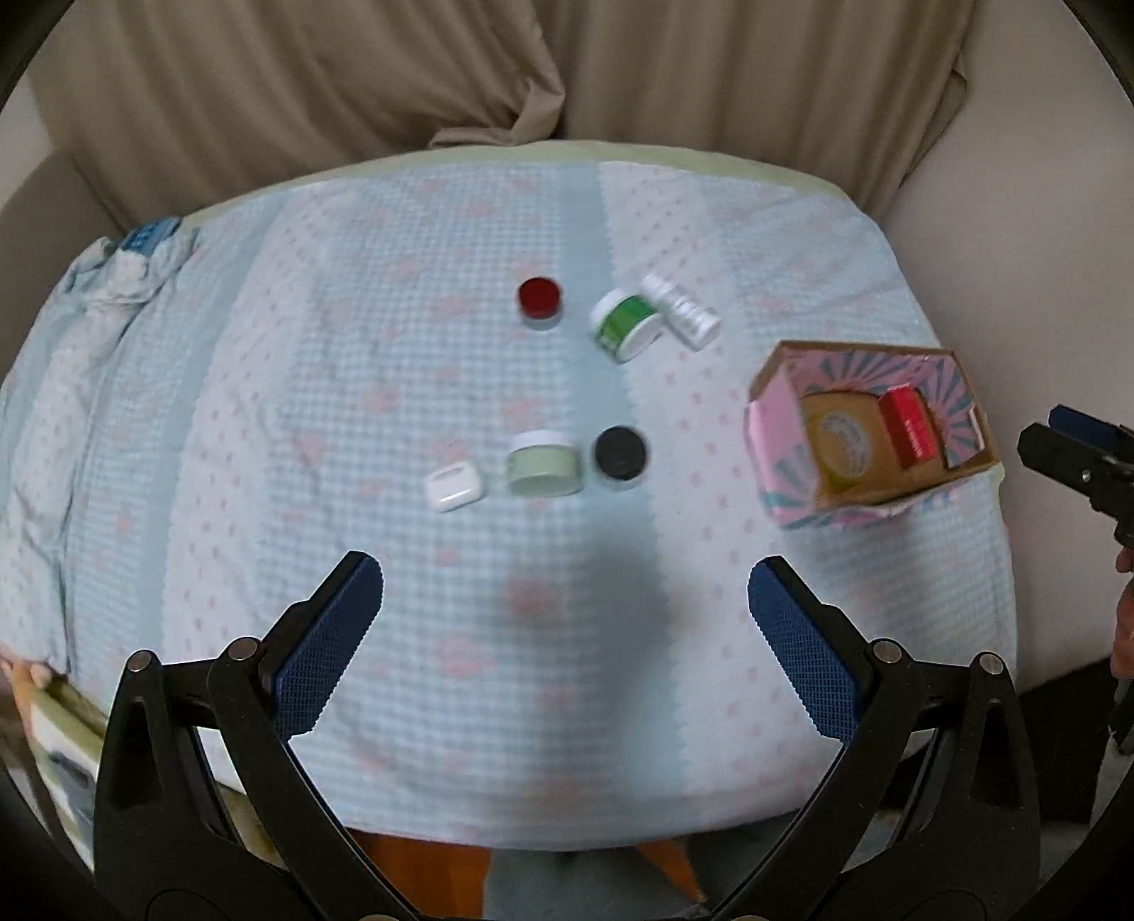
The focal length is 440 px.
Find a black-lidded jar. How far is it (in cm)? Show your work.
Position in the image: (621, 454)
Edge pixels: (620, 426), (620, 482)
Size in pixels = 482 − 426 = 56 px
True size ≈ 5.9 cm
Depth = focal length × true size / size in pixels = 440 × 5.9 / 56 = 46.4 cm
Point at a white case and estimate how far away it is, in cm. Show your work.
Position in the image: (453, 487)
Edge pixels: (426, 497), (482, 476)
Size in pixels = √((482 − 426)² + (497 − 476)²) = 60 px
True size ≈ 6.5 cm
Depth = focal length × true size / size in pixels = 440 × 6.5 / 60 = 47.7 cm
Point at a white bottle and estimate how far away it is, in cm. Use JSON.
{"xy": [681, 312], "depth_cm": 51.7}
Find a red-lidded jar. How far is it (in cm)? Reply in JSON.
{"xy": [539, 300], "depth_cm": 52.2}
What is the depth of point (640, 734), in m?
0.358
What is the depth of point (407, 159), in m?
0.731
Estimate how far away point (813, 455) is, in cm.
37.5
